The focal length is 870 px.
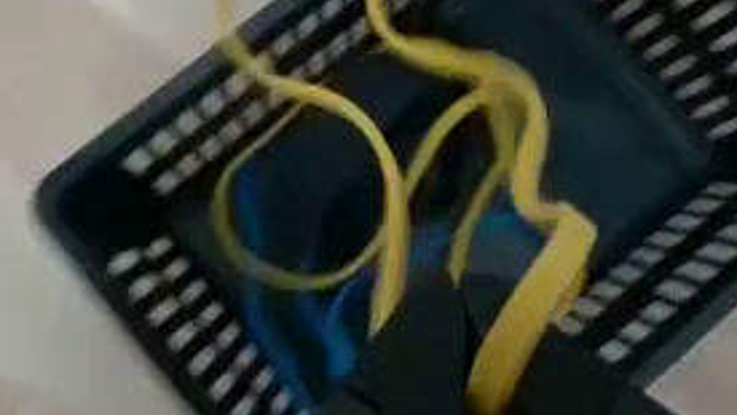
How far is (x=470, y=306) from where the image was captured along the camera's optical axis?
3.74 inches

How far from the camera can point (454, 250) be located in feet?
0.75

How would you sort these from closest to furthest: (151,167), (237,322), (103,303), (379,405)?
(379,405) < (103,303) < (151,167) < (237,322)

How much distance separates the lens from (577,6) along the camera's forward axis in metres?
0.24

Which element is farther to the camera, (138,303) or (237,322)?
(237,322)

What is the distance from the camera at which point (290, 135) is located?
22.9 cm

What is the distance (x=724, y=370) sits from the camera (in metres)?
0.24

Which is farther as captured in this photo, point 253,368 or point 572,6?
point 572,6

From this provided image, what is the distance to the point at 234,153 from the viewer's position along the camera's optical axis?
0.22 m

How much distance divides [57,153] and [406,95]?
94 millimetres

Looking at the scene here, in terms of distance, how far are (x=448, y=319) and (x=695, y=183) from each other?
0.17 metres

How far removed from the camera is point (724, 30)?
207 mm

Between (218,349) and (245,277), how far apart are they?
28 mm

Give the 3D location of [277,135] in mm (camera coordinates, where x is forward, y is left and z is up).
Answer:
(226, 24, 19)

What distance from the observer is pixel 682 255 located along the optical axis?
0.21 meters

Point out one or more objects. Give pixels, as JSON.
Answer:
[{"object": "yellow rubber band", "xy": [363, 129]}, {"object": "small black mesh basket", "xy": [151, 172]}]

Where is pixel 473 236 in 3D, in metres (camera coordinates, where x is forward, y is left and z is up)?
(0.232, -0.028, -0.008)

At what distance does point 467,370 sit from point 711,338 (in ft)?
0.61
